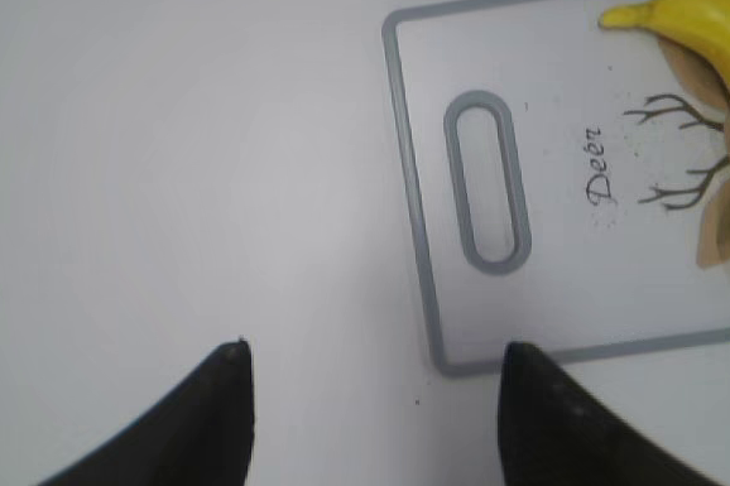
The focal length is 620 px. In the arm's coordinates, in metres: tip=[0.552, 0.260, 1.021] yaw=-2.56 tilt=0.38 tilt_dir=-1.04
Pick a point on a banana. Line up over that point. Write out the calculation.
Banana: pixel (710, 19)
Going straight down, the gripper lands at: (361, 289)
Offset right in the image ≈ 0.186 m
Offset up in the image ≈ 0.150 m
Image right, in the arm's axes = (cos(yaw), sin(yaw)) = (cos(-2.56), sin(-2.56)) = (-0.836, -0.549)
Image up, in the arm's axes = (-sin(yaw), cos(yaw)) = (0.549, -0.836)
Move = offset right × image right + offset up × image up = 0.186 × (-0.836, -0.549) + 0.150 × (0.549, -0.836) = (-0.073, -0.228) m
Goal = tip + move = (0.552, 0.260) + (-0.073, -0.228) = (0.479, 0.032) m
Length of the move = √((-0.073)² + (-0.228)²) = 0.239 m
Lined up already (within 0.02 m)? 0.239 ≥ 0.02, so no
